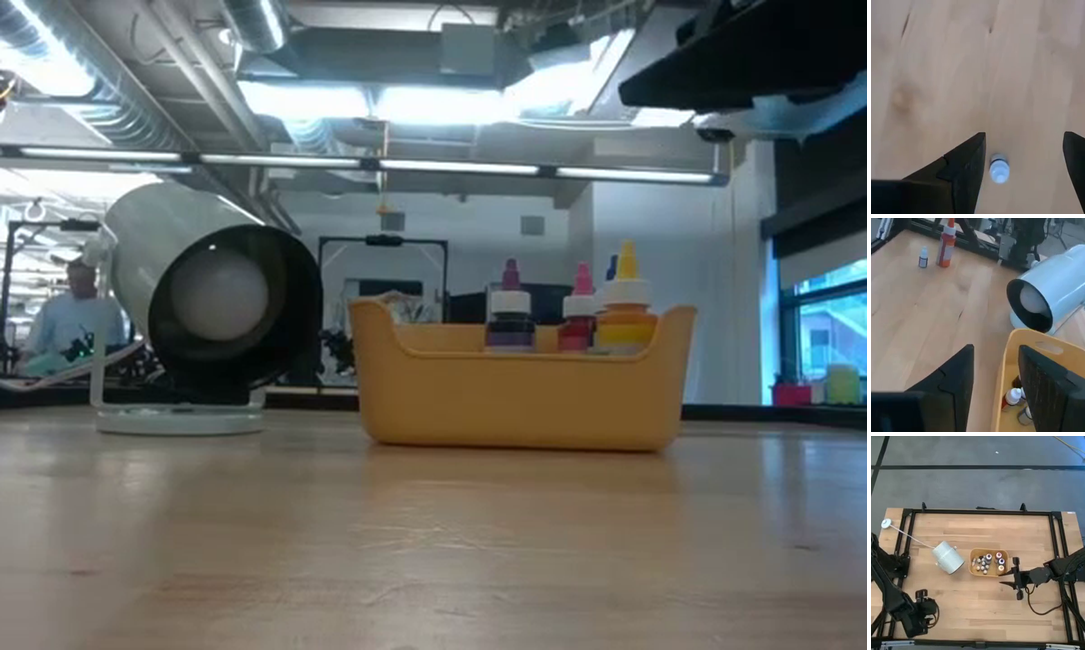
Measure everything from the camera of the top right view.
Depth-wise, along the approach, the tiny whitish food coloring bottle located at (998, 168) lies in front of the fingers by 5.7 centimetres.
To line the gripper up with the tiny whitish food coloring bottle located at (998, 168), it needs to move 1.2 centimetres to the left.
